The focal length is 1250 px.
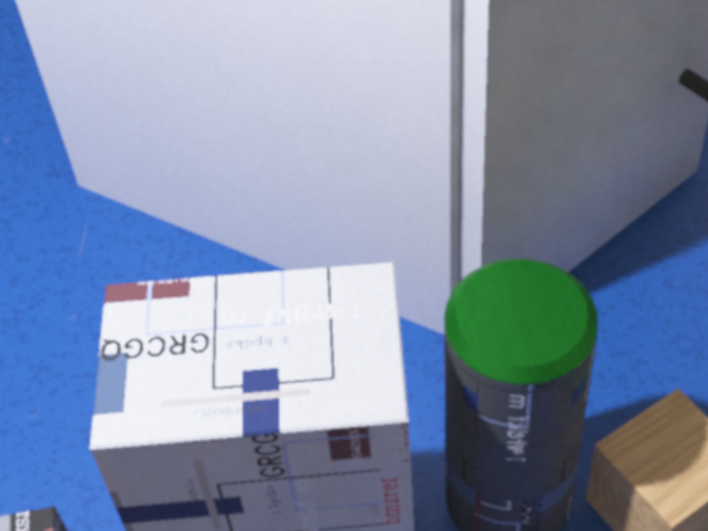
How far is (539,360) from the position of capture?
409mm

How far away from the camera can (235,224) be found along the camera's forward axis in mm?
605

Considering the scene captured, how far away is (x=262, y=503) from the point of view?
40.7 cm

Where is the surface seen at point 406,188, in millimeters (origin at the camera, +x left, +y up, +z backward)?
(-22, 32, -516)

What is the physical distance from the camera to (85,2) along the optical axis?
1.757ft

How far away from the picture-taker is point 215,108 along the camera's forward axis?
543 millimetres

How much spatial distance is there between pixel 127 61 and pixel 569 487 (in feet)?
0.859

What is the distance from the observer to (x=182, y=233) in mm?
631

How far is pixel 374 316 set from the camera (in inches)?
15.69

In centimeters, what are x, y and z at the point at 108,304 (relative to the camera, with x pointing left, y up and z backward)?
(7.8, -1.3, -40.8)

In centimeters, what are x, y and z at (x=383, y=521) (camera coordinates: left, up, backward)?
(-1.0, -8.6, -42.2)

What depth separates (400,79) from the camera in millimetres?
469

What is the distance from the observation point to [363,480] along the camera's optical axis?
400mm
